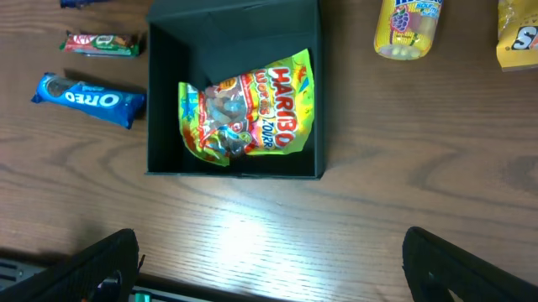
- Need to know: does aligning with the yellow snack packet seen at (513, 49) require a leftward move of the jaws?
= Nope.
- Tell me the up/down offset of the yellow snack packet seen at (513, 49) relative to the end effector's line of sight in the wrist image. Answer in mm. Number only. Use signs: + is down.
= -51
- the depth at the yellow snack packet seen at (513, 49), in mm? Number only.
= 250
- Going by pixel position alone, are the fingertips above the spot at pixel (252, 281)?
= Yep.
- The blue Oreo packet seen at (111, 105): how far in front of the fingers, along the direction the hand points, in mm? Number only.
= 297
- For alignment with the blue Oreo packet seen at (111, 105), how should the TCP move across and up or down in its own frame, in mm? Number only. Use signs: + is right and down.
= (-219, 29)
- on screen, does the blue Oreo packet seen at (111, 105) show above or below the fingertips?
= Above.
